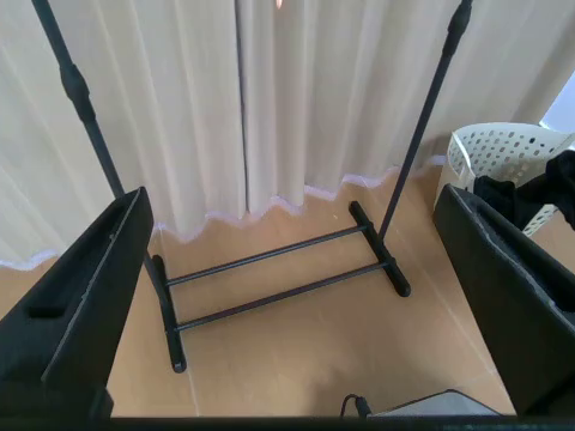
(1) What distance is the spot at pixel (x=126, y=29) from the camera at? Answer in cm.
Solution: 83.6 cm
(2) Find the real distance, not the image one, between the spot at pixel (x=126, y=29) and the spot at pixel (x=60, y=200). Answer in cm.
Solution: 62.6 cm
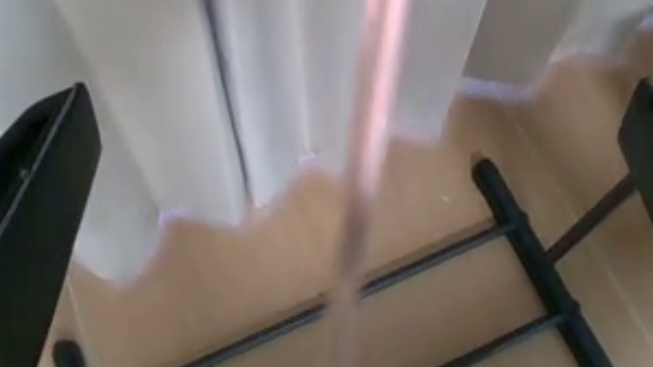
(3) What distance is the spot at pixel (x=378, y=269) from the camera at? Answer in cm.
Solution: 120.2 cm
(4) Find the real distance, not the image one, between the spot at pixel (x=116, y=320) and the spot at pixel (x=557, y=261). Answer in cm.
Solution: 70.8 cm
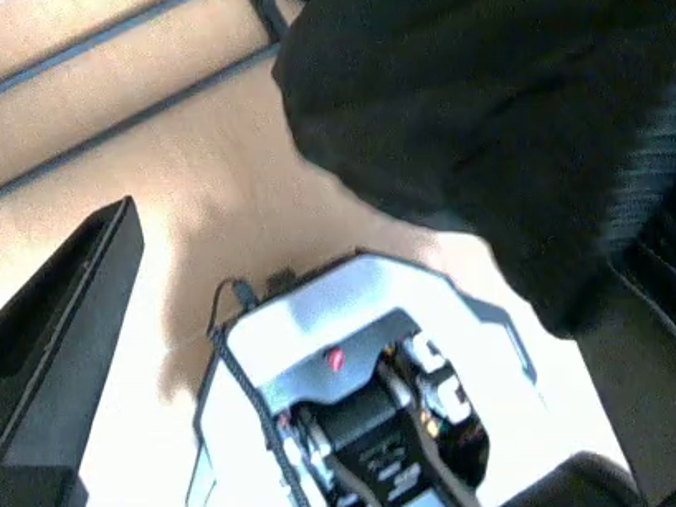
(5) What distance is the spot at pixel (x=461, y=283) from the camera at? Answer in cm.
Solution: 114.7 cm
(6) Find the real distance, not the image one, between the spot at pixel (x=321, y=463) and the spot at pixel (x=461, y=283). Answer in cm.
Solution: 48.3 cm
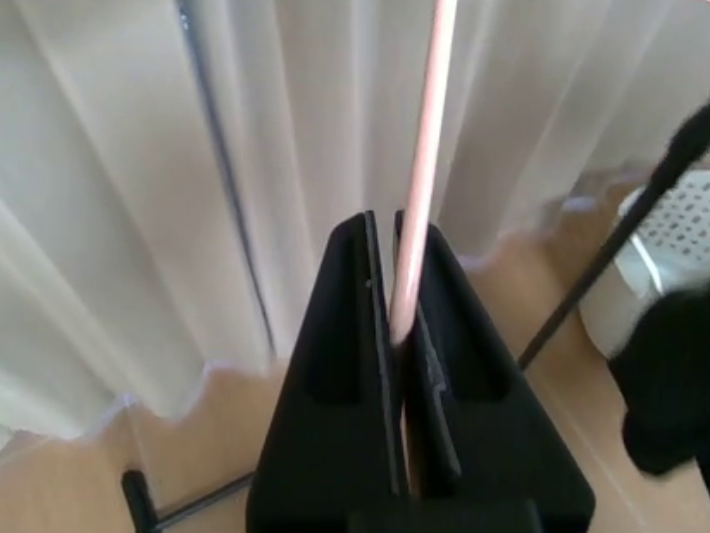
(7) What distance is the spot at pixel (x=193, y=407) from the camera at? Answer in cm.
Solution: 120.4 cm
(8) Find the real distance, not the image one, between the spot at pixel (x=214, y=16) and the spot at pixel (x=571, y=188). Answer in cm.
Solution: 99.2 cm
